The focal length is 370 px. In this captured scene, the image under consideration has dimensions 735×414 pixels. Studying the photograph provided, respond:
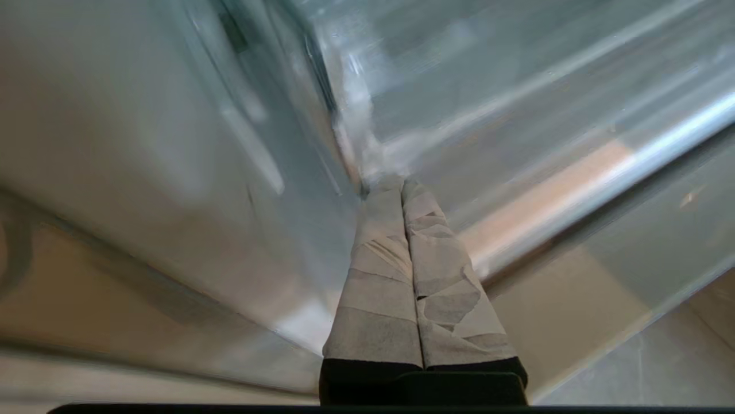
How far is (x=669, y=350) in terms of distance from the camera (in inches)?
35.03

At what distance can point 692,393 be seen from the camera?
2.763 feet

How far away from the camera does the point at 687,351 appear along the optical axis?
0.884 meters

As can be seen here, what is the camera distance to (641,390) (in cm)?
85.3

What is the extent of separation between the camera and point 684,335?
90.0 cm

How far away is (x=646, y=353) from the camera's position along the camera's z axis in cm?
89.5
